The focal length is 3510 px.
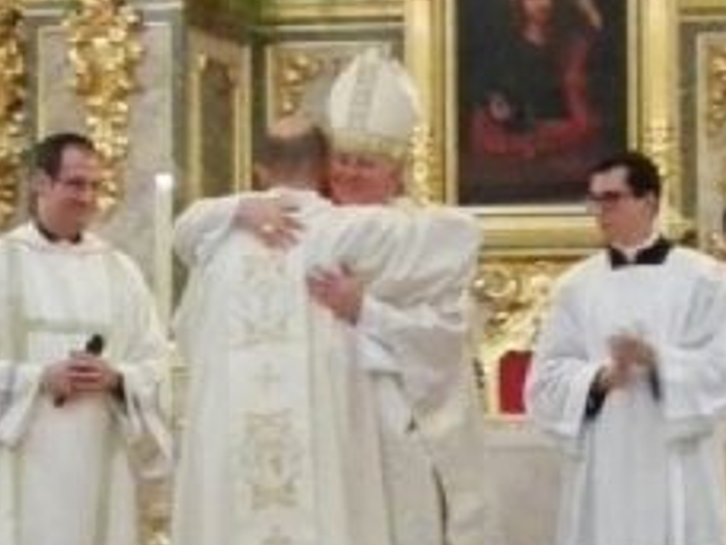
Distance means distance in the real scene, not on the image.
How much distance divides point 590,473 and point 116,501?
1.38 metres

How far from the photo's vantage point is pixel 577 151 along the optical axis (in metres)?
15.7

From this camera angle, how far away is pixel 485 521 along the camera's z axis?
32.5 ft

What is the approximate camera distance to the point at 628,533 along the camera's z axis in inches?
396

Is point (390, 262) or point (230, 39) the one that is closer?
point (390, 262)

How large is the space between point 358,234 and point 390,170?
0.27 meters

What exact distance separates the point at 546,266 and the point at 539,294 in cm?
15

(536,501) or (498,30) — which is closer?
(536,501)

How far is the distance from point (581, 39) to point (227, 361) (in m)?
6.18

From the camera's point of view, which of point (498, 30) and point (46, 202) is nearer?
point (46, 202)

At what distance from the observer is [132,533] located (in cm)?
999

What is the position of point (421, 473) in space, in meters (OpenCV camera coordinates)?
(0.17, 0.56, 9.85)

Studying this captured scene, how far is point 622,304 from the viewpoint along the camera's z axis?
1025 cm

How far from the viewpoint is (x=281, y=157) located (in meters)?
9.97

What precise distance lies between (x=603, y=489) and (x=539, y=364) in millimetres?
456

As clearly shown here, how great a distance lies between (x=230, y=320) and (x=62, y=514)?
73 cm

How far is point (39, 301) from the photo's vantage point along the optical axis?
10039 mm

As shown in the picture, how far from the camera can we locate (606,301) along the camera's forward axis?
10280 millimetres

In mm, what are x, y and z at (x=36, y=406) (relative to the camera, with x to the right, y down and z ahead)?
(-919, 377, 9881)

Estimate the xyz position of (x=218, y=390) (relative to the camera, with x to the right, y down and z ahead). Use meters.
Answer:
(-0.41, 0.33, 9.82)

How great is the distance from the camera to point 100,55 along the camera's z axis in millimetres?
15459
